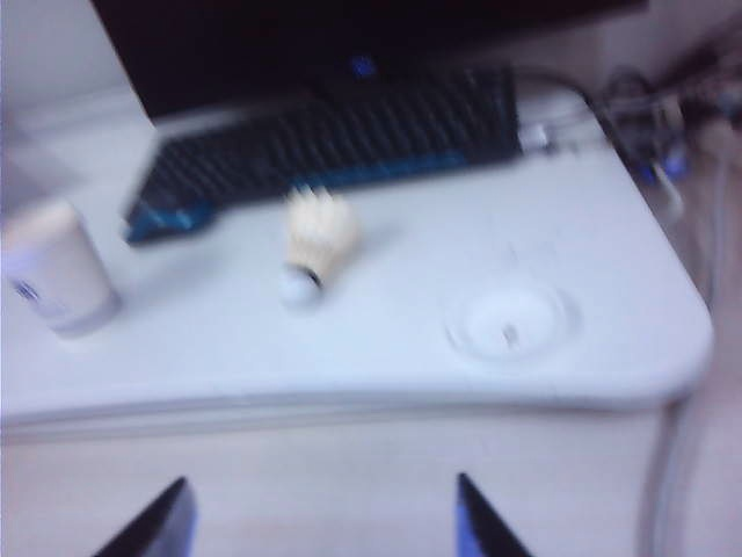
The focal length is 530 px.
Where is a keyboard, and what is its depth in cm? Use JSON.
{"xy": [337, 145], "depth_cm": 55.9}
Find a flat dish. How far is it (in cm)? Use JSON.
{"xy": [508, 323], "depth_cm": 31.9}
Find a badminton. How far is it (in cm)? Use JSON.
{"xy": [315, 247], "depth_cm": 39.7}
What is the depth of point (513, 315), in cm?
32.4
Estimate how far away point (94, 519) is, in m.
0.35
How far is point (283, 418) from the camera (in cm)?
36.7
